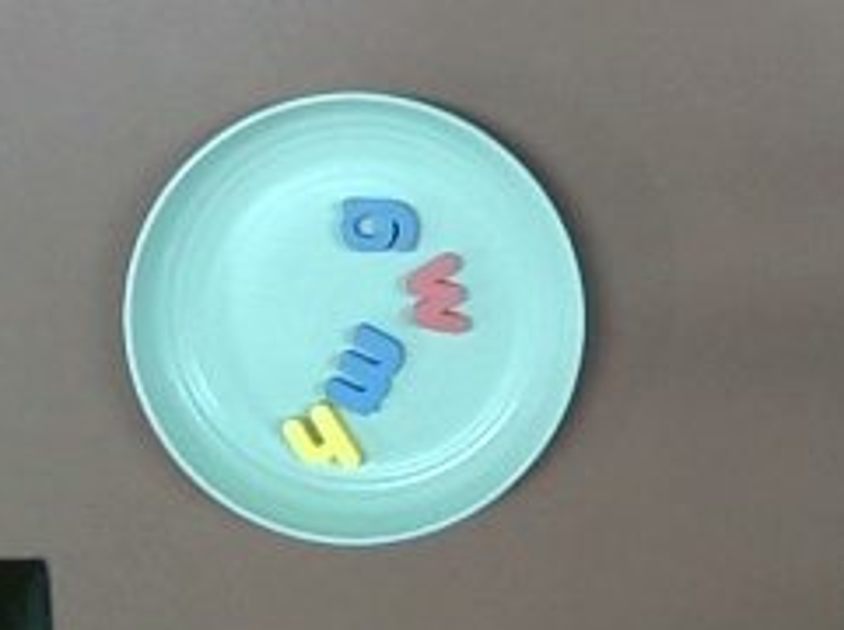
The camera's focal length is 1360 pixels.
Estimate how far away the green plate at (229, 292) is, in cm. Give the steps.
Actual span ≈ 20.0 cm
Opposite edges: (124, 318), (586, 318)
Apparent span = 586 - 124 = 462 px
Distance = focal length · actual span / apparent span = 1360 · 20.0 / 462 = 58.9 cm
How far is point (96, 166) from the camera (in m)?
0.605
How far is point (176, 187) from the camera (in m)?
0.581
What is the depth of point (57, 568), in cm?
61.8
